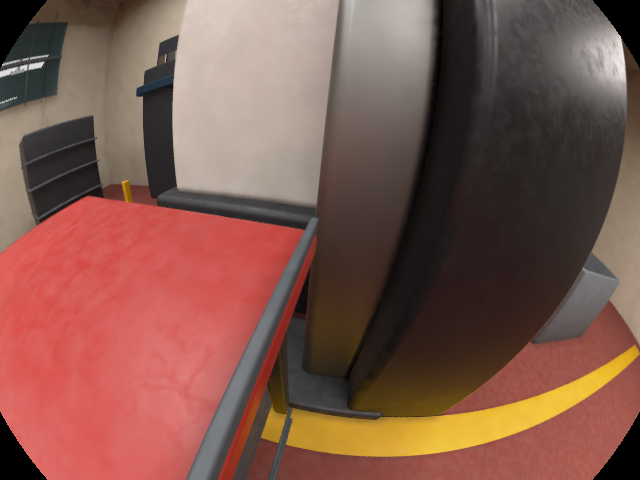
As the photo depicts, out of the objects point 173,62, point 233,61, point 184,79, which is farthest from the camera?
point 173,62

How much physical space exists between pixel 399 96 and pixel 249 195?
0.876 m

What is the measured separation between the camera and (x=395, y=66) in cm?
30.5

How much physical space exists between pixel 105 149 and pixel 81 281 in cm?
566.0

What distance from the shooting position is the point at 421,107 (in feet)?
1.102

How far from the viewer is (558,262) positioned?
26.7 centimetres

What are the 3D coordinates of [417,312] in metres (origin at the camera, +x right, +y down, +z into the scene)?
(0.193, 0.144, 0.388)

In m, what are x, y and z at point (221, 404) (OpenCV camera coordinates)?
(-0.067, 0.112, 0.109)

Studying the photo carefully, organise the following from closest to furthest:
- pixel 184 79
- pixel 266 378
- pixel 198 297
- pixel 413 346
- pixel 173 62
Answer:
pixel 266 378, pixel 198 297, pixel 413 346, pixel 184 79, pixel 173 62

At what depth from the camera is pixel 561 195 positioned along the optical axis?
21.2cm

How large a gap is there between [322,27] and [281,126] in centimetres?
49.6

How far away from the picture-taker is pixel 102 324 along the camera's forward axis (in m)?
0.148

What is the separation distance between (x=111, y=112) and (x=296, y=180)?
5.166 m

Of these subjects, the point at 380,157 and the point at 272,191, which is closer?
the point at 380,157

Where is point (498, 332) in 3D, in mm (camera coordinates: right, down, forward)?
(445, 231, 383)

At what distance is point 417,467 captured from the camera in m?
0.497

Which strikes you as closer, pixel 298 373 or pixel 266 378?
pixel 266 378

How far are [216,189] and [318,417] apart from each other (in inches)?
48.03

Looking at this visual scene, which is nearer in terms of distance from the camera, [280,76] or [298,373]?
[280,76]

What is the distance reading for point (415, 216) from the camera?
18.02 inches

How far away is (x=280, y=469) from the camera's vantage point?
1.662ft

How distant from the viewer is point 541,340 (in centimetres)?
95.9

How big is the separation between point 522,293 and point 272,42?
121.7 cm
